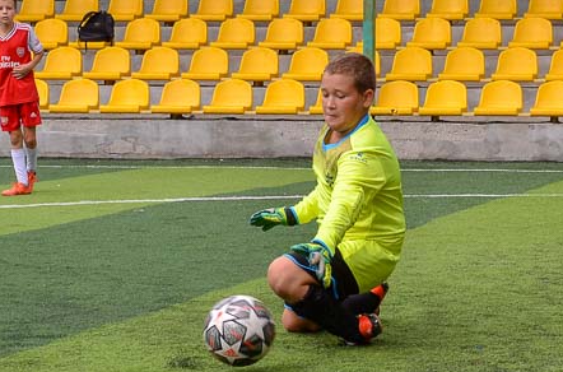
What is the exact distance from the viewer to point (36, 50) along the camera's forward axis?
11341mm

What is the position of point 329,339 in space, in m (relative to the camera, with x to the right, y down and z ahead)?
(0.17, 0.55, 4.91)

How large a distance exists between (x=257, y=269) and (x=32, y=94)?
5184 mm

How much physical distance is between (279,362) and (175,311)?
1.12m

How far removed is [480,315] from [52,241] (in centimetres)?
337

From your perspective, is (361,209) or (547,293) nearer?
(361,209)

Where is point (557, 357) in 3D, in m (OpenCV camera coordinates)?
(0.91, 0.57, 4.48)

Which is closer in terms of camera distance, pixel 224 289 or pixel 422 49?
pixel 224 289

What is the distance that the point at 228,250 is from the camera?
7.51 metres

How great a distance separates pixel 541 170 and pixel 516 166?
0.58m

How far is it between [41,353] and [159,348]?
40cm

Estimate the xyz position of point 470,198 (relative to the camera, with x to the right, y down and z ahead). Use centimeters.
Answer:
(148, 9, 1059)

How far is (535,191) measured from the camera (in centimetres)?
1116

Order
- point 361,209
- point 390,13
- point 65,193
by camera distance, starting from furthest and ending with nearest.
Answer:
1. point 390,13
2. point 65,193
3. point 361,209

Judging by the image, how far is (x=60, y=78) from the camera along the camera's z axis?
18.0 meters

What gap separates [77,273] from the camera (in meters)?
6.67

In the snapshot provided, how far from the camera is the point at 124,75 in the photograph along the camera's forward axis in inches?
706

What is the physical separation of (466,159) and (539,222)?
6517 millimetres

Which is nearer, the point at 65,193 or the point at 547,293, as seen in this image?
the point at 547,293

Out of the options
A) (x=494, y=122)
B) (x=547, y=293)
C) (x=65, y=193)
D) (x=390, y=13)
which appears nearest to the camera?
(x=547, y=293)

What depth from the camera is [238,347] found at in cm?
430

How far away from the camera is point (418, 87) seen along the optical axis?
1685 cm

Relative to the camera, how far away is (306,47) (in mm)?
17292
